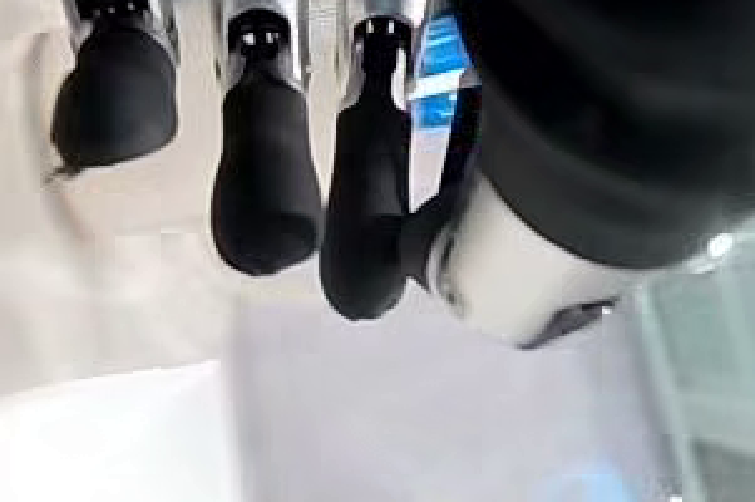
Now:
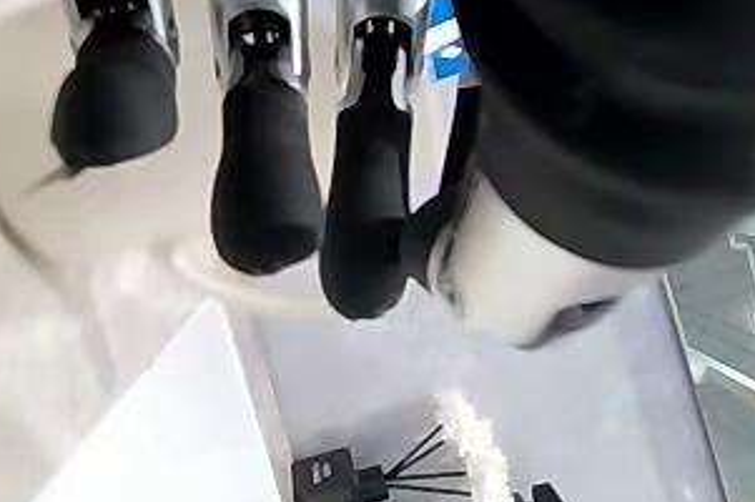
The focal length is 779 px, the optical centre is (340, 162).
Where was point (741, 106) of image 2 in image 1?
on the gripper
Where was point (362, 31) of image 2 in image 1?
on the gripper
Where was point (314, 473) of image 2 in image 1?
out of view
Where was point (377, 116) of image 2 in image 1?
on the gripper
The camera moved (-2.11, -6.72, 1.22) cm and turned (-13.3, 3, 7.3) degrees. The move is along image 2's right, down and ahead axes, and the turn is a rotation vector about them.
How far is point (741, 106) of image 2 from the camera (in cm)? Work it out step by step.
In image 1: it moves with the camera, so can't triangulate
Estimated depth ~ 5.6 cm
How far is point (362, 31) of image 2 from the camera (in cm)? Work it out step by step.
In image 1: it moves with the camera, so can't triangulate
Estimated depth ~ 14.3 cm
